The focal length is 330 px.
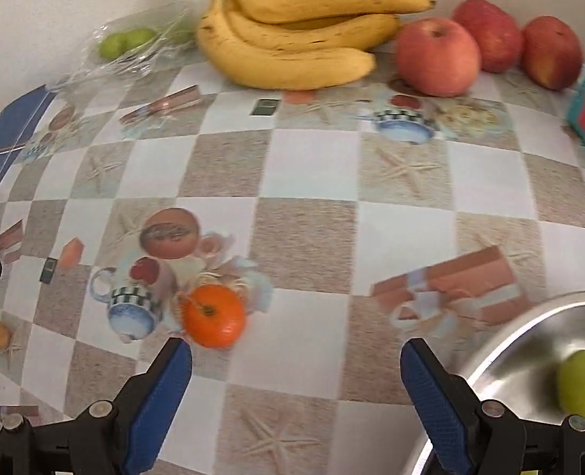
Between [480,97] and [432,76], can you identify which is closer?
[432,76]

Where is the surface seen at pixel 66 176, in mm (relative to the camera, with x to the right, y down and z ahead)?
(-235, -67, 280)

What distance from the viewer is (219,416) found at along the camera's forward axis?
0.17 m

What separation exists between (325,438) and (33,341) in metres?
0.25

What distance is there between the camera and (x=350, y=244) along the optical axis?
0.20 meters

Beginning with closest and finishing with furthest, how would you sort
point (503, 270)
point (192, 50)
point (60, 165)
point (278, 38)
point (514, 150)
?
point (503, 270)
point (514, 150)
point (278, 38)
point (60, 165)
point (192, 50)

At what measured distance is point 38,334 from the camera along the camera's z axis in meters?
0.21

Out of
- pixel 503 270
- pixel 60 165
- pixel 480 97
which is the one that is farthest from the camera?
pixel 60 165

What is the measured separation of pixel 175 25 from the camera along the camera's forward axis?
278 mm

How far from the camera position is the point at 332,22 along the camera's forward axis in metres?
0.27

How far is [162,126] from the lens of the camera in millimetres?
281

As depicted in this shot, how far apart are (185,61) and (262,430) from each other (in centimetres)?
37.7

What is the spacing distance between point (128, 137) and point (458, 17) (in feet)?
1.12

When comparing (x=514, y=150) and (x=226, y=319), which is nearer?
(x=226, y=319)

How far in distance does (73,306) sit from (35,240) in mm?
106

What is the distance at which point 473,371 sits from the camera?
0.425 feet

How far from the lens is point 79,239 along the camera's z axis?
245mm

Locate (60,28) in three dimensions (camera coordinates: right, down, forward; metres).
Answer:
(-0.362, -0.336, 0.339)

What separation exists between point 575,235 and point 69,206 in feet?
1.41

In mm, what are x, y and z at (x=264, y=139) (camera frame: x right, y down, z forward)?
(-21, -76, 247)

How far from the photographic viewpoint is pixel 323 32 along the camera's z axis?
256 mm

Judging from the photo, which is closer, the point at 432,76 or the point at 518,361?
the point at 518,361

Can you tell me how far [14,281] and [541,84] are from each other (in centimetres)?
57.4
